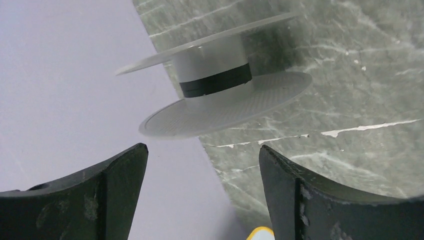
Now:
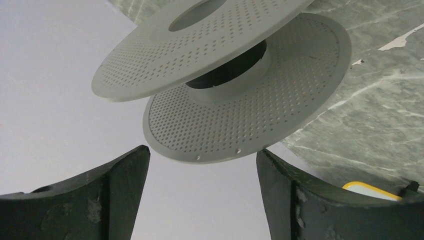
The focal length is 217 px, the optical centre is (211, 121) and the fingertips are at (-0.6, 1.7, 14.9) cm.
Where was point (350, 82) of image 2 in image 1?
[294, 147]
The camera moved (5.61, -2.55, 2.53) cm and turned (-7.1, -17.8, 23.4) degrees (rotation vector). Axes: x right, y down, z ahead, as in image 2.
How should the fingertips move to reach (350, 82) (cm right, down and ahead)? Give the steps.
Same point in image 1: (294, 147)
Lens distortion: small
Without the rotation = (294, 147) rotated by (7.1, 17.8, -23.4) degrees = (382, 65)
Parallax in x = 382 − 350 = 32 px
Pixels from centre = 382 − 211 = 171 px
Depth = (focal length × move right − pixels from centre × move ahead) ÷ parallax = (217 × 5.61 − 171 × 2.53) ÷ 32 = (1217.37 − 432.63) ÷ 32 = 784.74 ÷ 32 = 24.5 cm
Right of the camera ≈ 15.9 cm
Down from the camera ≈ -4.5 cm
From the fingertips = (right, down, depth) − fingertips = (15.9, -4.5, 24.5) − (-0.6, 1.7, 14.9) = (16.5, -6.2, 9.6) cm
Between the fingers? no
